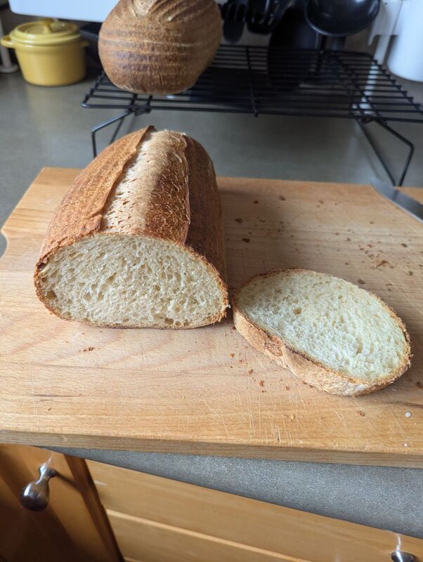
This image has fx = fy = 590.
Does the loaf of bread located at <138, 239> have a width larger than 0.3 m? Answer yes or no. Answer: No.
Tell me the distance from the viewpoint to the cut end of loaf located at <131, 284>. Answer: 0.407 m.
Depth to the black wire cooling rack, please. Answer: 0.636 m.
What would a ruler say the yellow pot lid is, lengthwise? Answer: 0.088 m.
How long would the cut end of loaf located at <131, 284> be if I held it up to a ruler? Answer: 0.131 m.
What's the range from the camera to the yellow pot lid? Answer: 0.761 m.
